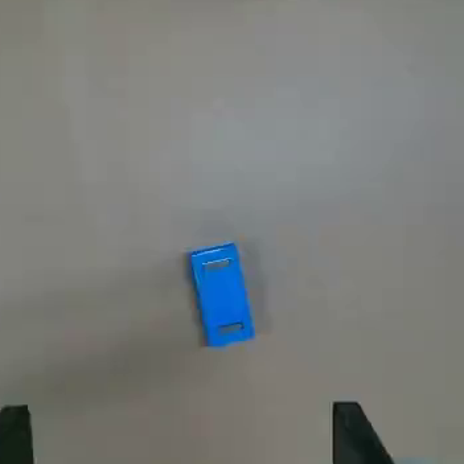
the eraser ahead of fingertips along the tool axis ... 15.7 in
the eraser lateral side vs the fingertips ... right
